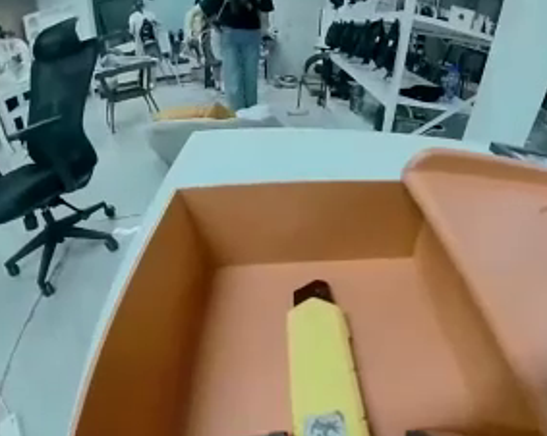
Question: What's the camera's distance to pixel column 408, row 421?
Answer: approximately 92 millimeters

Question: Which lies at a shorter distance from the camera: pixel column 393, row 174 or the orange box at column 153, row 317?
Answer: the orange box at column 153, row 317

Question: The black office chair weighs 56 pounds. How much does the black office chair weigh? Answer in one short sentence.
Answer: The black office chair weighs 56 pounds.

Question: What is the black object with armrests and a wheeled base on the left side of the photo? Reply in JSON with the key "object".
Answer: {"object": "office chair"}

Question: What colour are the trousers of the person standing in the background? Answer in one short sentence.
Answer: The trousers are blue.

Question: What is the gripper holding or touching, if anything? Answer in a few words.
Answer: Nothing that can be clearly seen.

